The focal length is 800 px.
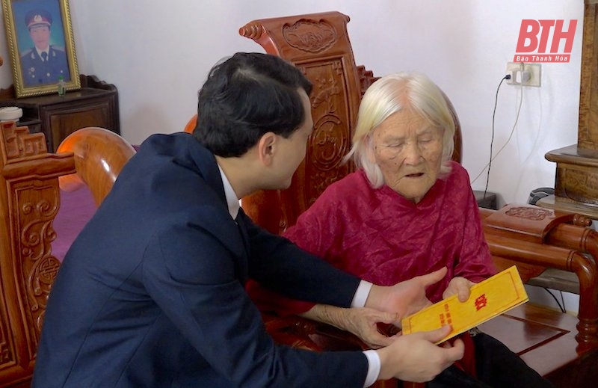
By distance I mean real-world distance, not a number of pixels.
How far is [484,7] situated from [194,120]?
5.80 feet

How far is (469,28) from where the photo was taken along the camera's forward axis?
3455mm

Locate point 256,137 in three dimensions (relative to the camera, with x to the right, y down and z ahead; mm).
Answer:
(-75, -100, 1428)

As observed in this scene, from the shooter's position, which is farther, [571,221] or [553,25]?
[553,25]

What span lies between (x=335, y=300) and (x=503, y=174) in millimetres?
1847

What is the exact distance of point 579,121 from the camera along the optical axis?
295cm

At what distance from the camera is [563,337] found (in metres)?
2.32

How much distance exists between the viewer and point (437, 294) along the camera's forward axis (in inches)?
77.8

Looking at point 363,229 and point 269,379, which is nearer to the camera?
point 269,379

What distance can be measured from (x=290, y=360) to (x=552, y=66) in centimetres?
226

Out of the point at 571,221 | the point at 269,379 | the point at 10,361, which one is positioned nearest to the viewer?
the point at 269,379

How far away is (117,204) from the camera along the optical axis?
139 cm

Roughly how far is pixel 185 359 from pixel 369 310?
1.60 feet

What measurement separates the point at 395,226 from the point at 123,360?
822mm

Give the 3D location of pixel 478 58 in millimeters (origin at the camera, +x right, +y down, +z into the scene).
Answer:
(774, -585, 3459)

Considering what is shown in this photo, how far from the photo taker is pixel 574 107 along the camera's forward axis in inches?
126

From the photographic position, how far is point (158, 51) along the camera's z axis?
5172mm

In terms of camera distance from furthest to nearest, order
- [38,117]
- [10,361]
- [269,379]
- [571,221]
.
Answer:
[38,117]
[571,221]
[10,361]
[269,379]

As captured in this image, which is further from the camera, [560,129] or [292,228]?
[560,129]

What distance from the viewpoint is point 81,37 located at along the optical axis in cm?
568

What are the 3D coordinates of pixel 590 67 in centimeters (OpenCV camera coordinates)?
(104, -45, 285)

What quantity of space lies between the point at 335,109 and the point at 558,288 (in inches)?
50.8

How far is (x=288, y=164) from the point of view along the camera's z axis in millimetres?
1494
